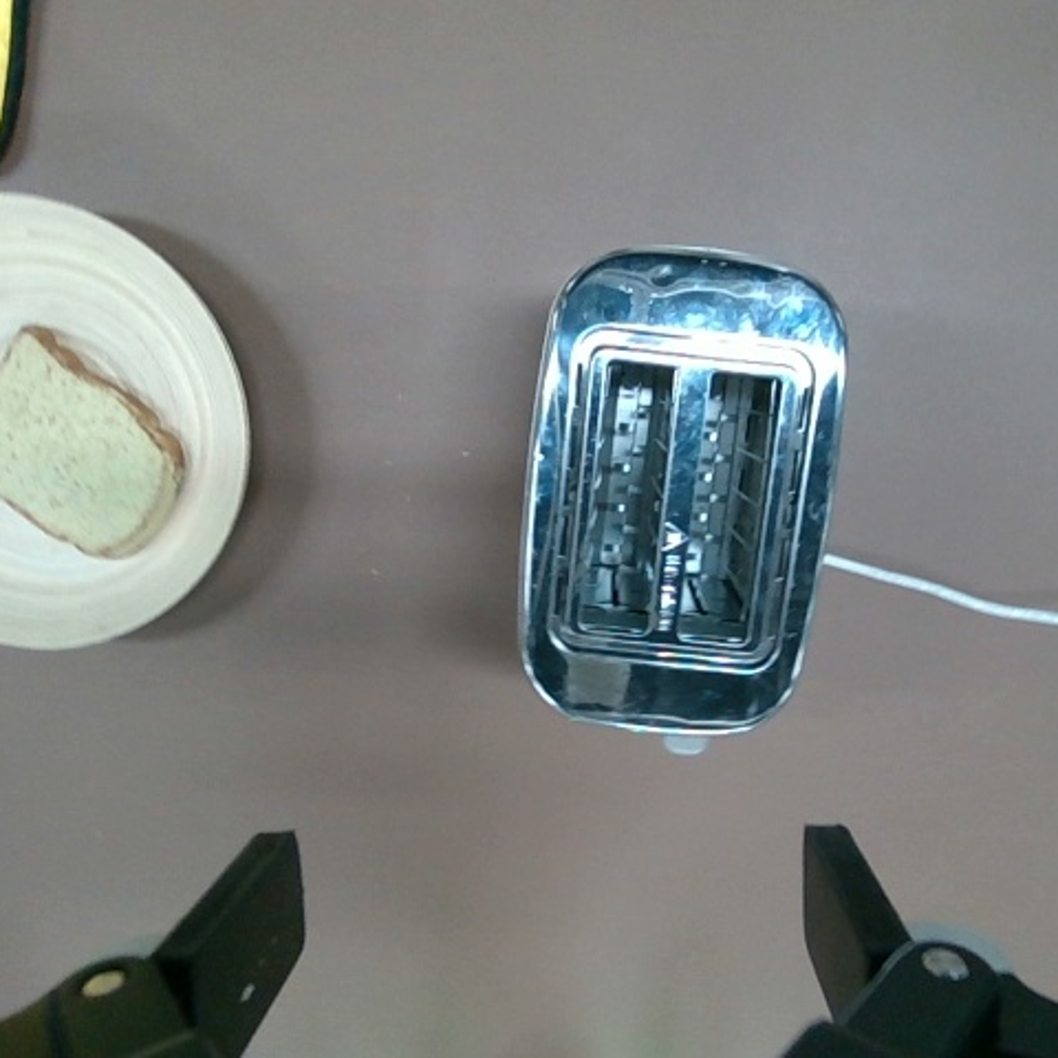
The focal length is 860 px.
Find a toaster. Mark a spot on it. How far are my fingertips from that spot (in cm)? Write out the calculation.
Where the fingertips would meet: pixel (553, 843), depth ≈ 16.4 cm
Toaster: pixel (684, 519), depth ≈ 43.2 cm
Forward = object depth − fingertip depth = 43.2 − 16.4 = 26.8 cm
Right of the fingertips ≈ 4.9 cm
Down from the fingertips ≈ -6.7 cm
Distance = √(forward² + right² + down²) = √(26.8² + 4.9² + (-6.7)²) = 28.1 cm
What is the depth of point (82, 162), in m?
0.578
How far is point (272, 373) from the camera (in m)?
0.601
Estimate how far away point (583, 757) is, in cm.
64.5
